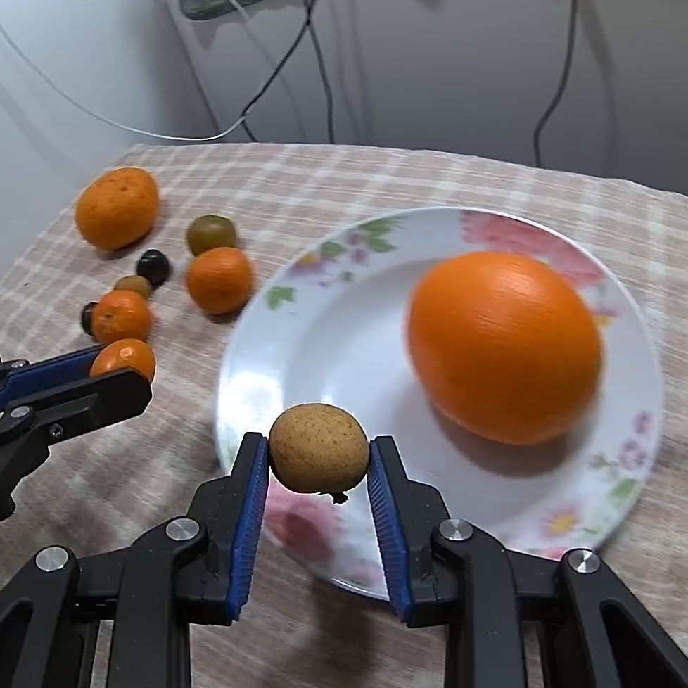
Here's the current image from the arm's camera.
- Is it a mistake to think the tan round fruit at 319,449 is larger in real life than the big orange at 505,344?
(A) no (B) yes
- B
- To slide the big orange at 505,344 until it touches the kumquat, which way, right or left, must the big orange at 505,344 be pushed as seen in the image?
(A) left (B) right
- A
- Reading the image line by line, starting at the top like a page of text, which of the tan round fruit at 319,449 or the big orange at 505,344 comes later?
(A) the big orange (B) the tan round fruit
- B
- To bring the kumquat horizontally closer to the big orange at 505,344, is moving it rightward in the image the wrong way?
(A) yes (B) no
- B
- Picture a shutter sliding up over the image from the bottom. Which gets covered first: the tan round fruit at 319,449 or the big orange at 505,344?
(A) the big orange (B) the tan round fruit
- B
